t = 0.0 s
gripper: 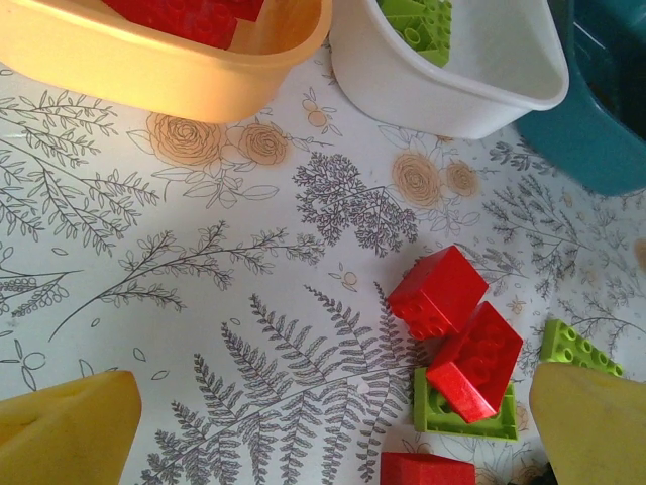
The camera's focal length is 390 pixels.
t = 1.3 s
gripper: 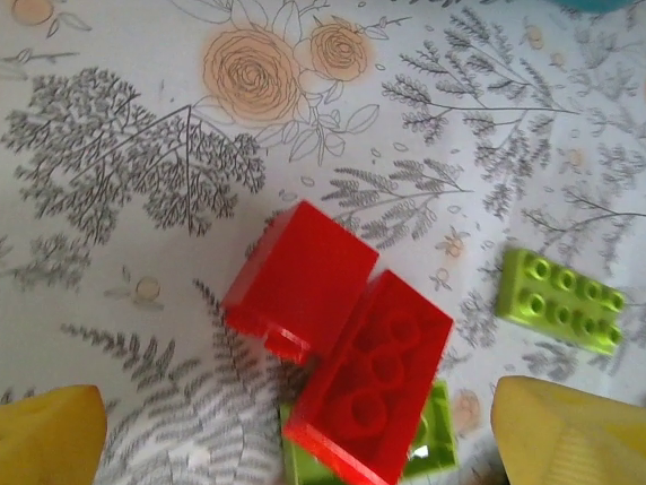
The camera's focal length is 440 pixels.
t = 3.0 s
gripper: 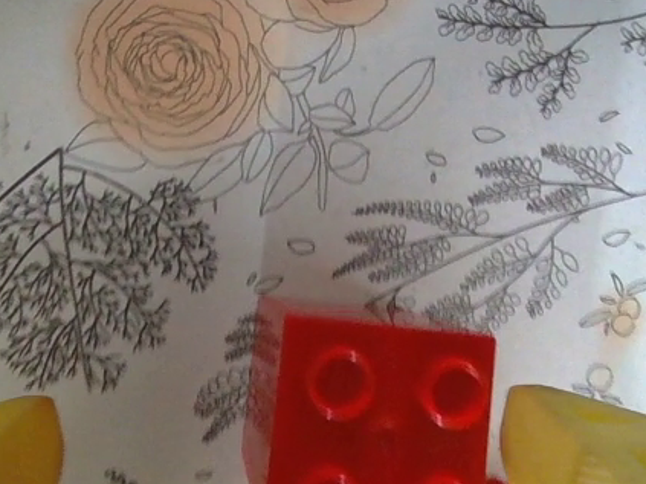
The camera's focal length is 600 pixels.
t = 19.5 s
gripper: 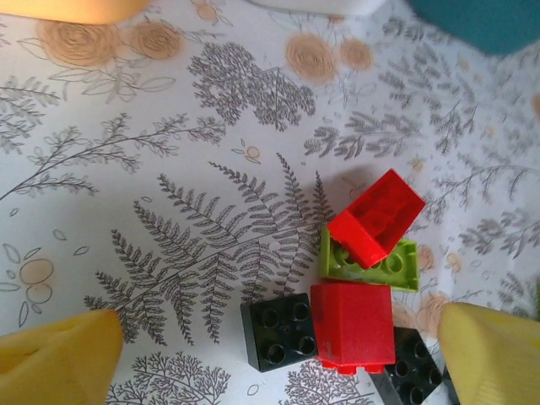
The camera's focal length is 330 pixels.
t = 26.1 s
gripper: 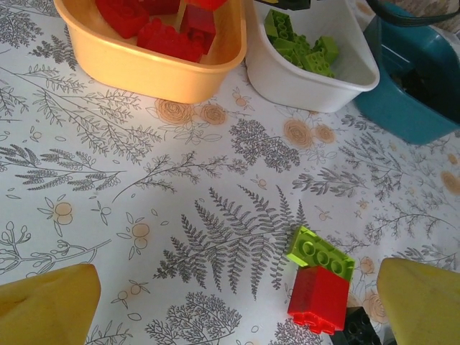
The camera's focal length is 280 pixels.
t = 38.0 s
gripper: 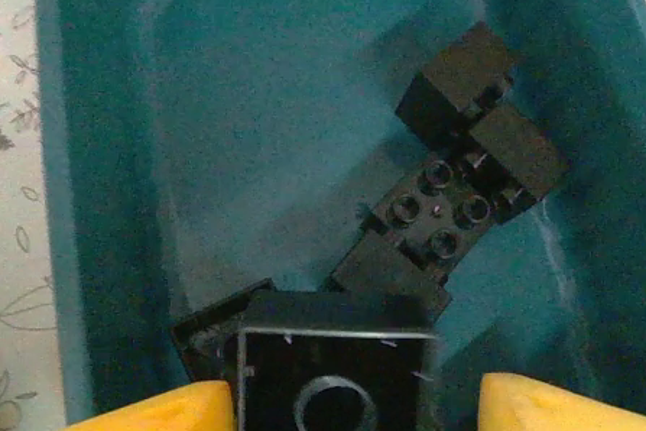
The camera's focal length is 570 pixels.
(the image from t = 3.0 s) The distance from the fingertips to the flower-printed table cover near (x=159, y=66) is 7 cm.
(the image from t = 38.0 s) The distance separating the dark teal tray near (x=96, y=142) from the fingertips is 10 cm.
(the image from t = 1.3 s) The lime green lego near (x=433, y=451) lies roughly 10 cm from the fingertips.
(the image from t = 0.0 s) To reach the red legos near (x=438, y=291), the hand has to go right.
